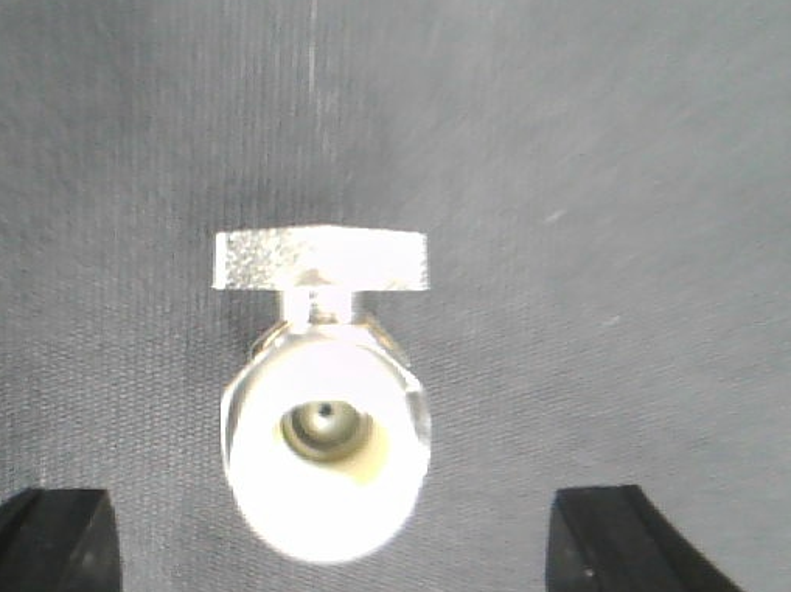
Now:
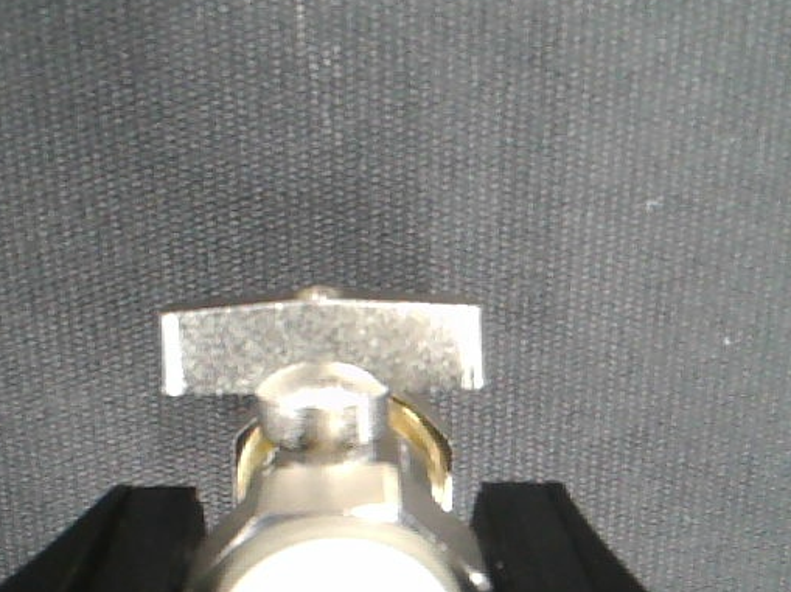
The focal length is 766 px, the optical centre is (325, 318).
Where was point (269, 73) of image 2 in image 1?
[288, 109]
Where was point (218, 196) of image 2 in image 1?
[244, 193]
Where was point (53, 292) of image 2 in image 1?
[119, 255]
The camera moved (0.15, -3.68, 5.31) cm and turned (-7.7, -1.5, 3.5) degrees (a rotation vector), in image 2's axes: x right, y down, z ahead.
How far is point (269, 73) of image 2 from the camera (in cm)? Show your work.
Match in image 1: (288, 109)
Lens distortion: small
With the camera's turn undone = (288, 109) rotated by (7.7, 1.5, -3.5) degrees = (290, -4)
Disparity in y = -4 − 73 = -77 px
Pixels from centre = -4 − 318 = -322 px
Depth = (focal length × move down − pixels from centre × move ahead) / disparity = (766 × (-3.68) − (-322) × 5.31) / (-77) = (-2818.88 − (-1709.82)) / (-77) = -1109.06 / (-77) = 14.4 cm
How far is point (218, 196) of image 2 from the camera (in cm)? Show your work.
Match in image 1: (244, 193)
Lens distortion: small
With the camera's turn undone = (244, 193) rotated by (7.7, 1.5, -3.5) degrees = (251, 90)
Disparity in y = 90 − 196 = -106 px
Pixels from centre = 90 − 318 = -228 px
Depth = (focal length × move down − pixels from centre × move ahead) / disparity = (766 × (-3.68) − (-228) × 5.31) / (-106) = (-2818.88 − (-1210.68)) / (-106) = -1608.2 / (-106) = 15.2 cm
